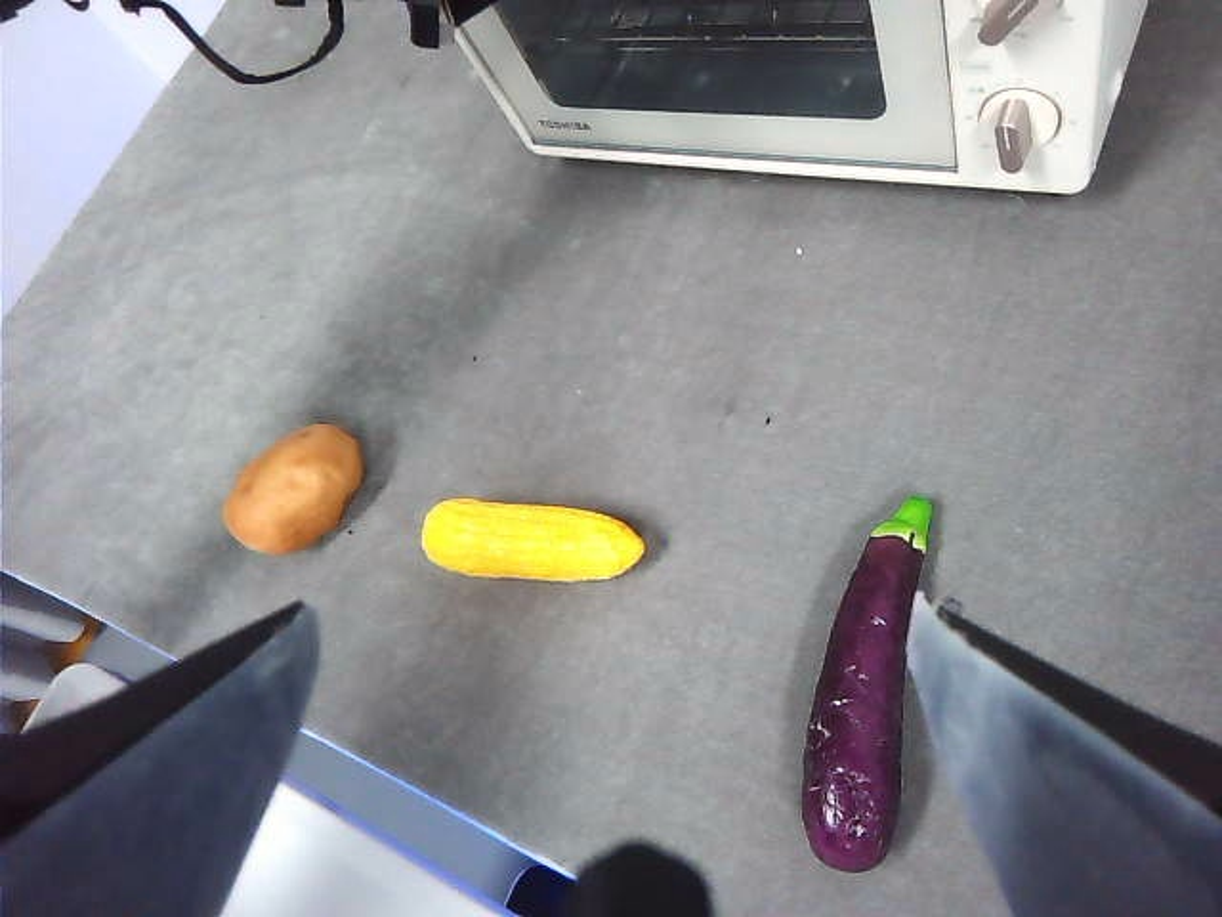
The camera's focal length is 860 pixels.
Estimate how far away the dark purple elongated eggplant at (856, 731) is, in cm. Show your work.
Physical span ≈ 15.0 cm
Edges: (841, 869), (881, 524)
Span in the image = sqrt((881 - 841)^2 + (869 - 524)^2) = 347 px
Distance from the camera = focal length * physical span / span in the image = 860 * 15.0 / 347 = 37.2 cm
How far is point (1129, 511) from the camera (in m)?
0.393
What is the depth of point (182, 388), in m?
0.680
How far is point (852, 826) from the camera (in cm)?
34.8
